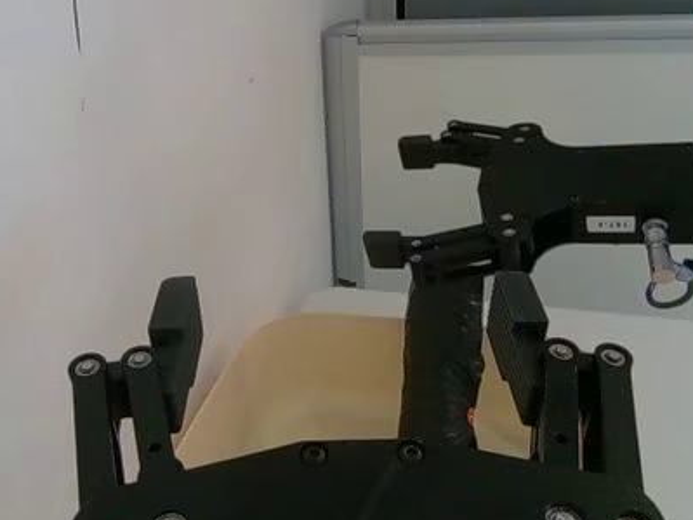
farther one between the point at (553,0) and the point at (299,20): The point at (553,0)
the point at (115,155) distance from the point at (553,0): 75.1 centimetres
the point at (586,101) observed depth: 68.0 centimetres
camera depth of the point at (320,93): 67.9 centimetres
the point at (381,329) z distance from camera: 49.5 centimetres
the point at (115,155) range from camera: 30.7 centimetres
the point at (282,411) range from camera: 50.7 centimetres
